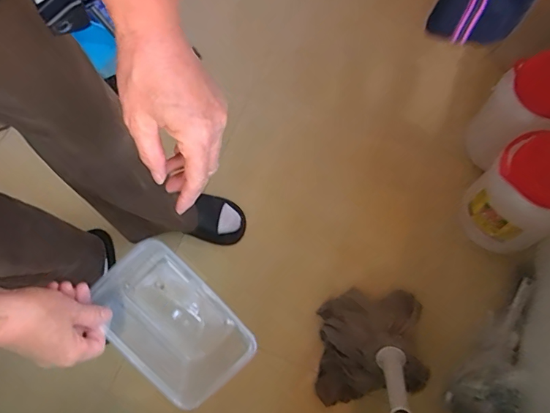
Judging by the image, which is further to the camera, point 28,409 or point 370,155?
point 370,155

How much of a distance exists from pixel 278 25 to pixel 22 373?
1.837 meters

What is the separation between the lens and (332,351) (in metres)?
0.926

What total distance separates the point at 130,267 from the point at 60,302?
0.116 meters

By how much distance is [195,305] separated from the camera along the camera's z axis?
20.66 inches

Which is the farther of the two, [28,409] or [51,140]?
[28,409]

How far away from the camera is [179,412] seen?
1116 millimetres

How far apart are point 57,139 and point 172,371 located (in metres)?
0.344

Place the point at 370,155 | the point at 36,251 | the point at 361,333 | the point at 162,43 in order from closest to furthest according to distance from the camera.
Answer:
the point at 162,43
the point at 36,251
the point at 361,333
the point at 370,155

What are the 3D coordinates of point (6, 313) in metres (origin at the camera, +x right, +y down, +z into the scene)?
(-0.218, 0.086, 0.350)

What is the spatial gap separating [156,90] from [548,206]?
76.3 cm

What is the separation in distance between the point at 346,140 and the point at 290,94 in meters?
0.376

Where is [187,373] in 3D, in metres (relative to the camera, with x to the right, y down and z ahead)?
(-0.107, 0.203, 0.534)

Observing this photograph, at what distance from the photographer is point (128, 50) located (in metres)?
0.308

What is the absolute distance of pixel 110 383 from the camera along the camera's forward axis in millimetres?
1048

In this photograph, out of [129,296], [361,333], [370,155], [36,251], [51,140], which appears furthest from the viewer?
[370,155]

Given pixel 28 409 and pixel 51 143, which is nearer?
pixel 51 143

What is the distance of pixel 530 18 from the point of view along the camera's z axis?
1.211m

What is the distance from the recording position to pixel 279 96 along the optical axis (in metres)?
2.312

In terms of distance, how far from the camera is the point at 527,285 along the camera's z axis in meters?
0.957

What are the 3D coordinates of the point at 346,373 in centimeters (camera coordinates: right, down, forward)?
(14.3, 33.6, 90.1)

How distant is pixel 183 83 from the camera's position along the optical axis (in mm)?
325

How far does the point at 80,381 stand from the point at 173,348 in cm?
63.9
